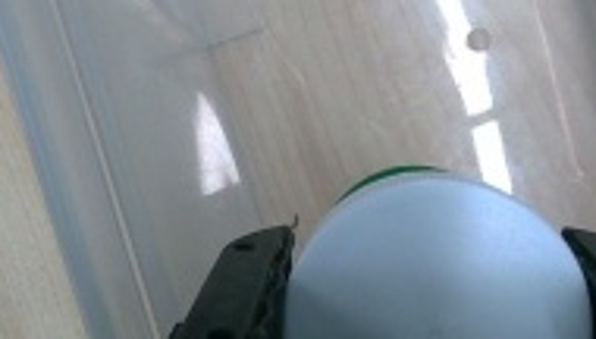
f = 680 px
Operator: Is the point at x=252, y=70 located more distant from the camera compared to the round white container near x=431, y=324?
Robot: yes
Operator: Is the point at x=142, y=117 located more distant from the camera compared to the point at x=305, y=328?
Robot: yes
Operator: Depth reading at the point at x=440, y=92? Answer in millimetres.
Robot: 176 mm
